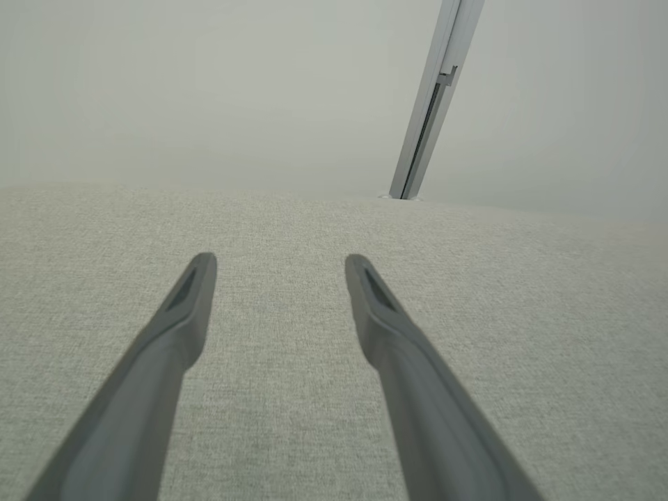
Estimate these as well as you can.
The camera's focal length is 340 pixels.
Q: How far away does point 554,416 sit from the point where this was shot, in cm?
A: 20.6 cm
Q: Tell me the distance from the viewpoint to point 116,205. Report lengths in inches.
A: 12.8 in
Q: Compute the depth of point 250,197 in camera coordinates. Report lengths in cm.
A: 38.0 cm
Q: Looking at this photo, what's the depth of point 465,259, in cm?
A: 32.2 cm
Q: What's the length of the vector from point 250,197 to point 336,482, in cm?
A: 29.4 cm
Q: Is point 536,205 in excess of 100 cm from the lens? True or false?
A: False
